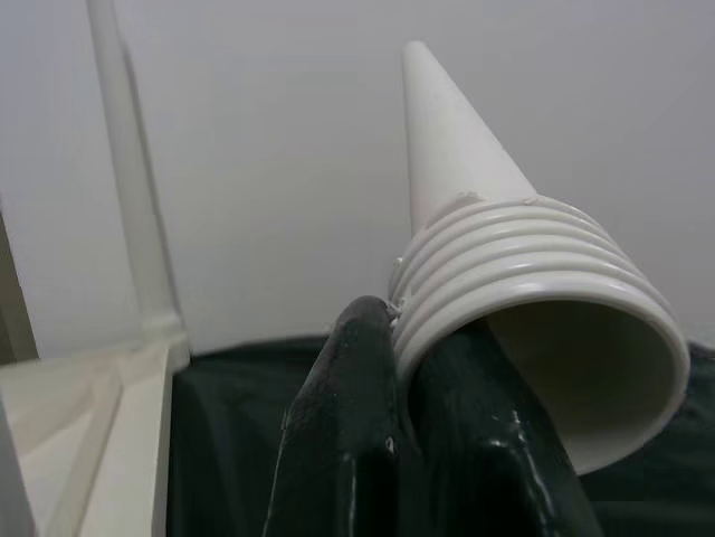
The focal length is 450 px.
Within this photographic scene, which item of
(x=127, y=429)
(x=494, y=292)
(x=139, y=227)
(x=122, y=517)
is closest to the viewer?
(x=494, y=292)

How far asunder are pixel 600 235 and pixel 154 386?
436mm

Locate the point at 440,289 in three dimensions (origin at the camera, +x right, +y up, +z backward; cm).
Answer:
(1.3, -0.4, -7.1)

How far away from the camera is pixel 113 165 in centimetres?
49.8

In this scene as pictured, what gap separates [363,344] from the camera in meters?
0.066

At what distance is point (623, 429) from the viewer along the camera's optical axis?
7.5 centimetres

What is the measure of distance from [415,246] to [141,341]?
0.503m

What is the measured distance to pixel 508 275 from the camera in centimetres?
6.6

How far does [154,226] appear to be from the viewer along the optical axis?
0.495 meters

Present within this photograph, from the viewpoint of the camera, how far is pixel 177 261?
514mm

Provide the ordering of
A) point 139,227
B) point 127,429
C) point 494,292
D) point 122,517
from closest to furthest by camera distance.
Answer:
point 494,292, point 122,517, point 127,429, point 139,227

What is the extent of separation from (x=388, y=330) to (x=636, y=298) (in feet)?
0.117

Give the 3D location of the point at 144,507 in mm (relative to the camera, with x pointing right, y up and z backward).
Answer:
(-121, -141, -257)

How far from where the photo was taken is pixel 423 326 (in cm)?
6.8

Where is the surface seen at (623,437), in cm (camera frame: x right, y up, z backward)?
(4.5, -2.9, -7.5)

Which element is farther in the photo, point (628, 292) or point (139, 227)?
point (139, 227)

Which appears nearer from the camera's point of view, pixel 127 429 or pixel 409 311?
pixel 409 311

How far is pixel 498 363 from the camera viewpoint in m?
0.060

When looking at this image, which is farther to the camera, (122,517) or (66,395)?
(66,395)

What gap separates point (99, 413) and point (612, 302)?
0.435 metres

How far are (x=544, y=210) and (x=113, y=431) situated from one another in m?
0.386

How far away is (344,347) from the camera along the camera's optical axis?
0.066m

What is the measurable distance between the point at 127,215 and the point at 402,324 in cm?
50.2
